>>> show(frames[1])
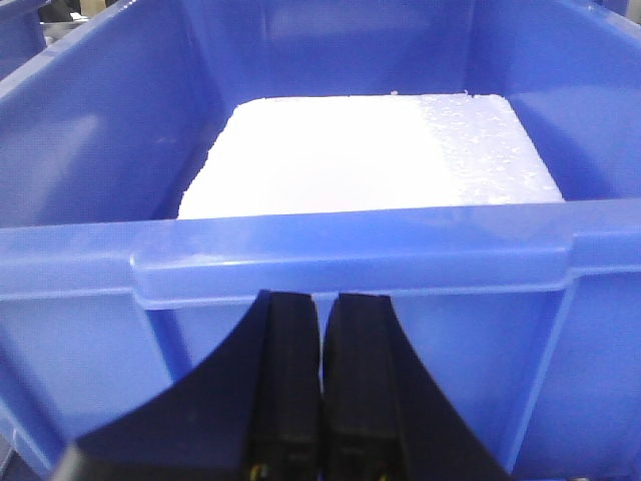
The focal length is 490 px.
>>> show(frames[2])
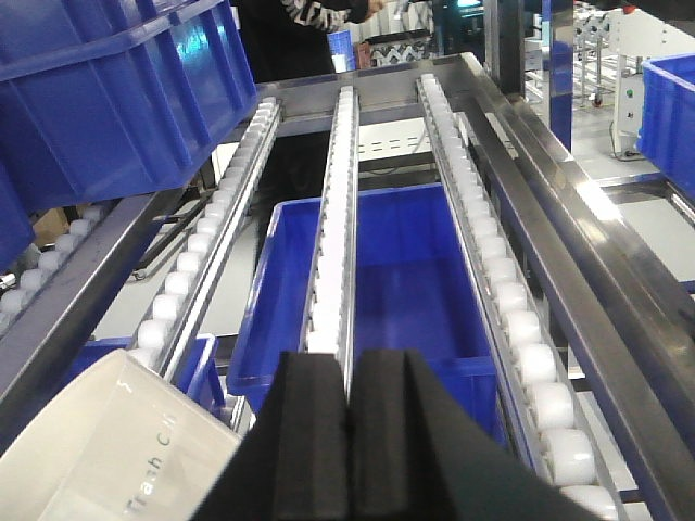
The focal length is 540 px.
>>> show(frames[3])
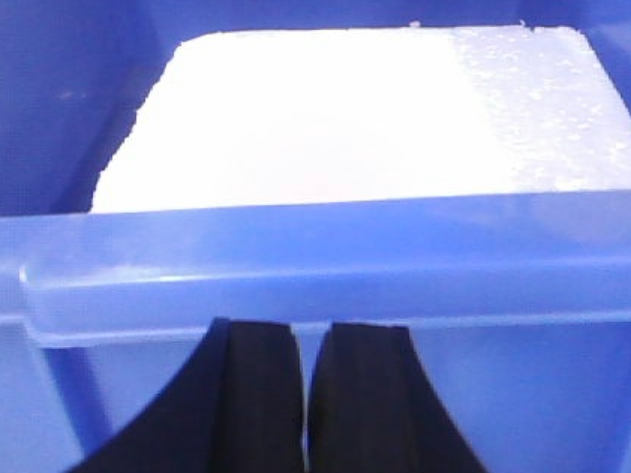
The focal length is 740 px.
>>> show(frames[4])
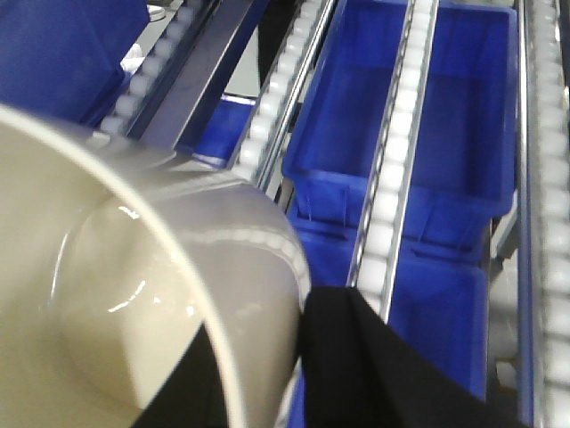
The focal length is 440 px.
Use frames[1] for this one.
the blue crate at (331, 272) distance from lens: 14.7 centimetres
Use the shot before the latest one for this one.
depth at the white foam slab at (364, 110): 36.8 centimetres
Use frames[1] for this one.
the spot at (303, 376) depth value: 8.5 centimetres
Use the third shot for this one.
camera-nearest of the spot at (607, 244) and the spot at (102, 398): The spot at (607, 244)
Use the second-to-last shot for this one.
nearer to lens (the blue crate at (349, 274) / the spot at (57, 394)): The blue crate at (349, 274)
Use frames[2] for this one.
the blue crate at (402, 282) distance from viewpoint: 97.3 centimetres
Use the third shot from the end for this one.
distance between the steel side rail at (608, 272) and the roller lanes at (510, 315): 8.9 centimetres
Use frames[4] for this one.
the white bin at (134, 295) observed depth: 15.1 centimetres
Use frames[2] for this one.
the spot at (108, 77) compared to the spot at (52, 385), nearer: The spot at (52, 385)
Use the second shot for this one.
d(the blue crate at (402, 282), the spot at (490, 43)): 42.6 centimetres
